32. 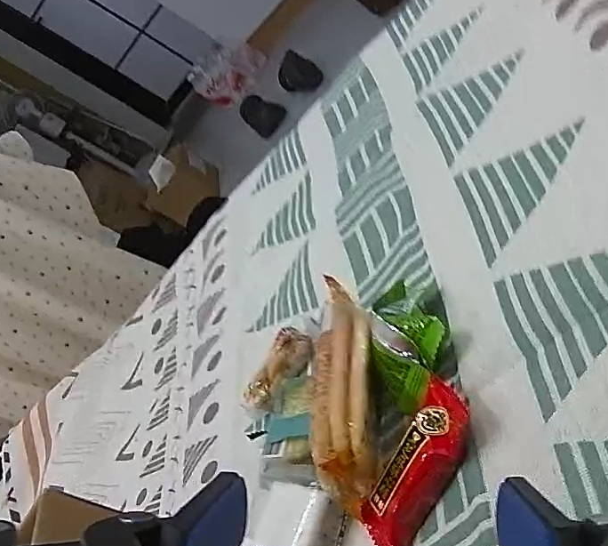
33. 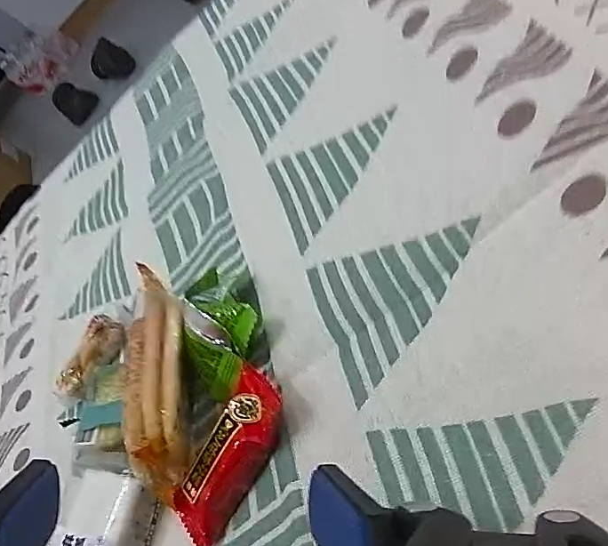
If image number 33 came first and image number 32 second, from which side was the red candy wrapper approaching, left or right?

left

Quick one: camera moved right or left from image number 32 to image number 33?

right

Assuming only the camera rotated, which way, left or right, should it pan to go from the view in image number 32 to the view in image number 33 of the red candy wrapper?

right

